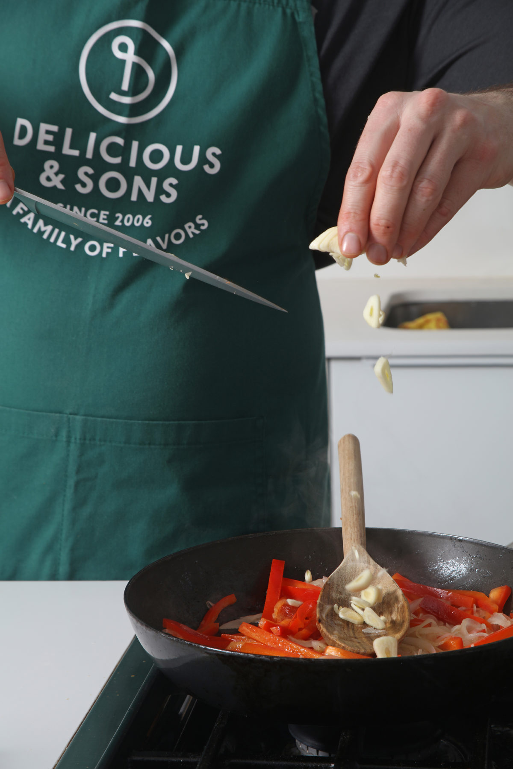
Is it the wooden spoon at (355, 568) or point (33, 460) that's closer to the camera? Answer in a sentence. Out of the wooden spoon at (355, 568) and point (33, 460), closest to the camera is the wooden spoon at (355, 568).
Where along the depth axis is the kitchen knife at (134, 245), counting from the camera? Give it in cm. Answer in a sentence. The estimated depth of the kitchen knife at (134, 245) from the camera is 75.5 cm.
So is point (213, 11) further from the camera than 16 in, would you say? Yes
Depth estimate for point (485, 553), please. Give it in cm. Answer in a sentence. The depth of point (485, 553) is 76.7 cm.
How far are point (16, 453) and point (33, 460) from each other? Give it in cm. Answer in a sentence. The 3D distance between point (16, 453) and point (33, 460) comes to 1.8 cm.
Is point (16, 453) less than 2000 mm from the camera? Yes
